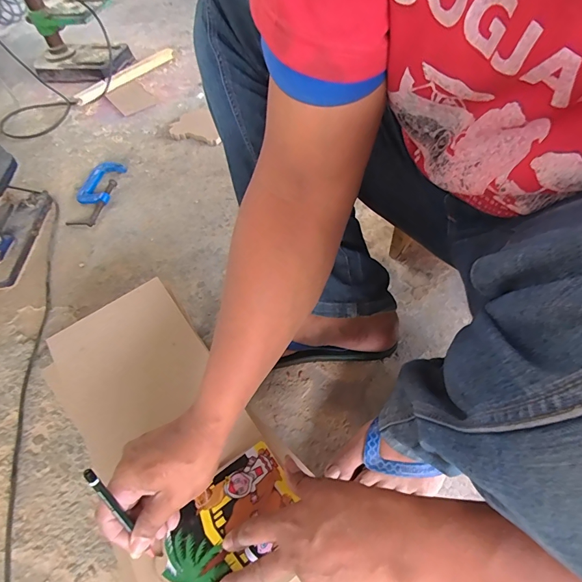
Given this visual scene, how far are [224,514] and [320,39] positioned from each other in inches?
16.77

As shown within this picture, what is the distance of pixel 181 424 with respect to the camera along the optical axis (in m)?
0.36

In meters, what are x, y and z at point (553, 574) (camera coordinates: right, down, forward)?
(0.166, 0.180, 0.236)

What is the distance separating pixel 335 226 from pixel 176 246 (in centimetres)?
47.7

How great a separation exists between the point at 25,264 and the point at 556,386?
86.0 centimetres

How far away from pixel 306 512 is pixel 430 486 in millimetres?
188

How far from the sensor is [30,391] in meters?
0.57

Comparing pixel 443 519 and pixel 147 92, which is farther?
pixel 147 92

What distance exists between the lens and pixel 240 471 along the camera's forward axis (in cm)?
40.9

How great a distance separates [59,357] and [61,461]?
0.14 m

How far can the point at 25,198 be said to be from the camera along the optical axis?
797 millimetres

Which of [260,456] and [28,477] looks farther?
[28,477]

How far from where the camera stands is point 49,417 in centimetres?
54.4

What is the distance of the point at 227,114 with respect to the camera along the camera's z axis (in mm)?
460

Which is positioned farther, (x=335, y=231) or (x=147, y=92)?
(x=147, y=92)

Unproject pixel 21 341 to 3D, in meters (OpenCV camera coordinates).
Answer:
(-0.460, 0.086, 0.631)

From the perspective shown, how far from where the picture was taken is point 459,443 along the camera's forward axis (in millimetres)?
193

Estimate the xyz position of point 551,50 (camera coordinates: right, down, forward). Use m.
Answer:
(0.108, -0.100, 0.158)

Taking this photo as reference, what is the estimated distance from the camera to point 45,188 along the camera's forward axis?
0.87 m

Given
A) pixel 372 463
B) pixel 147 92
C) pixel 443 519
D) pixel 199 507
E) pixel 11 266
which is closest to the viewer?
pixel 443 519

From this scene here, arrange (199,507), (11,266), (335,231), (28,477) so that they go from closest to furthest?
(335,231) < (199,507) < (28,477) < (11,266)

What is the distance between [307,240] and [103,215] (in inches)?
25.27

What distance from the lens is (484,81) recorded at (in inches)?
7.76
